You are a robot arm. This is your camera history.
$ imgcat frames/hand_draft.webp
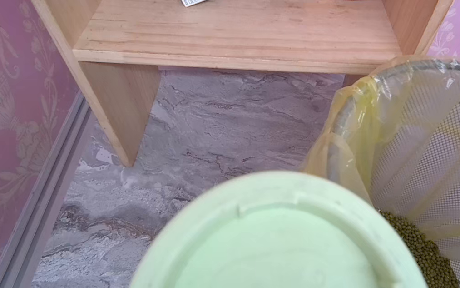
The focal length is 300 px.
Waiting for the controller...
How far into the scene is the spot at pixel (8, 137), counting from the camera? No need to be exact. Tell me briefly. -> Looks like 0.52 metres.
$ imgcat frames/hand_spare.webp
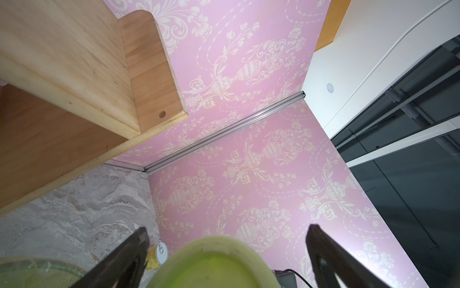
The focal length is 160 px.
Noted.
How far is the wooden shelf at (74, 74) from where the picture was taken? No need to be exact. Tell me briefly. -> Depth: 0.12 metres.
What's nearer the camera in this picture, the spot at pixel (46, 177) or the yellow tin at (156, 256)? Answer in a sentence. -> The nearer one is the spot at pixel (46, 177).
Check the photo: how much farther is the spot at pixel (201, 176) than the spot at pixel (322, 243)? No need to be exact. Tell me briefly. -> Roughly 0.79 metres.
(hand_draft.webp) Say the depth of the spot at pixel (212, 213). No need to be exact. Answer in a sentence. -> The depth is 0.08 metres.
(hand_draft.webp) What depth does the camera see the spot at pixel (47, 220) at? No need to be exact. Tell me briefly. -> Around 0.50 metres.
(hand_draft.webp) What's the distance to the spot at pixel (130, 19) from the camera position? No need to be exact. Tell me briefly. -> About 0.39 metres from the camera.
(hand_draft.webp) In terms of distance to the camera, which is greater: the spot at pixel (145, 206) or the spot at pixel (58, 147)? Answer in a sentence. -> The spot at pixel (58, 147) is further away.
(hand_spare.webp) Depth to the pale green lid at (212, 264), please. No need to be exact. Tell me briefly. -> Roughly 0.08 metres.
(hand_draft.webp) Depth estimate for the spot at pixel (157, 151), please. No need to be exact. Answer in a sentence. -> That's 0.55 metres.
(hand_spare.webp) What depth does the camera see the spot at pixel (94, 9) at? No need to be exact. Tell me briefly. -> Close to 0.19 metres.
